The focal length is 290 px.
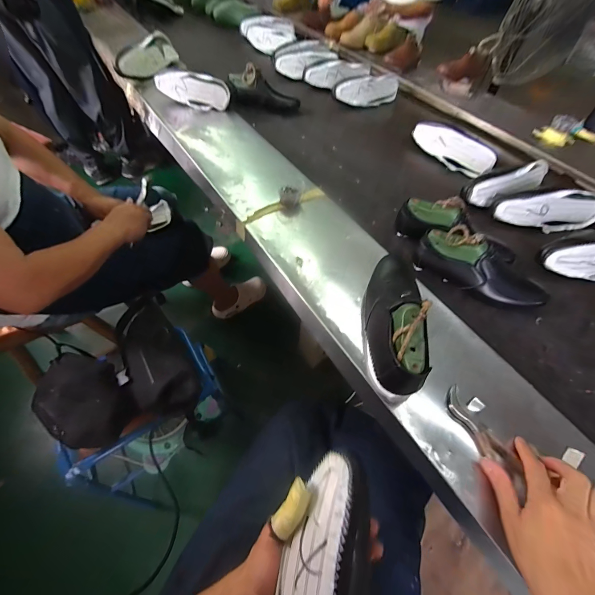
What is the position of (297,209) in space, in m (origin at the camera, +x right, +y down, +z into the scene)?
(0.001, -0.215, 0.703)

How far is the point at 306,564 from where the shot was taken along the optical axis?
0.30m

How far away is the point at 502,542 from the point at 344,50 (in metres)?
1.88

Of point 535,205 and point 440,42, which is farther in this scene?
point 440,42

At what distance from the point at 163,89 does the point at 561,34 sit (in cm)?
146.6

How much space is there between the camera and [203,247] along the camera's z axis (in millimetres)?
1001

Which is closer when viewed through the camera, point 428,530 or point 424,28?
point 428,530

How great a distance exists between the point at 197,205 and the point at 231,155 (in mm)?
1197

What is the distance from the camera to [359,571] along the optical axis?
298 millimetres

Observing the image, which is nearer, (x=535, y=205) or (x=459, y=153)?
(x=535, y=205)

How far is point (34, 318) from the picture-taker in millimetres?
724

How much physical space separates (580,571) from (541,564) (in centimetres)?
3.2

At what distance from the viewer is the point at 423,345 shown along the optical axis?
410 millimetres

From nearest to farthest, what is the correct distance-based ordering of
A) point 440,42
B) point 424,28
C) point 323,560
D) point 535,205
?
point 323,560, point 535,205, point 440,42, point 424,28

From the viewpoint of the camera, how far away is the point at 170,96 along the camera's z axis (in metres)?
0.99

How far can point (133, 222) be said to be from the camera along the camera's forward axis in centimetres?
68.1

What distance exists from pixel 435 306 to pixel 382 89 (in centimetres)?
102.4

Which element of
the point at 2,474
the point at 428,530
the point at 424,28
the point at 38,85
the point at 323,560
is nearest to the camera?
the point at 323,560

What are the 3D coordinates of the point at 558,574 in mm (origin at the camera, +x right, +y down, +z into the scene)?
(265, 281, 291)

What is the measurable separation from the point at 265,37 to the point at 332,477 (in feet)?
6.27

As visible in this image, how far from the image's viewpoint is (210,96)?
93.0 cm

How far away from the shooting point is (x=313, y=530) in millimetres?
310

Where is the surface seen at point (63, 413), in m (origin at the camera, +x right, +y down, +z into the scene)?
(-0.479, 0.236, 0.587)
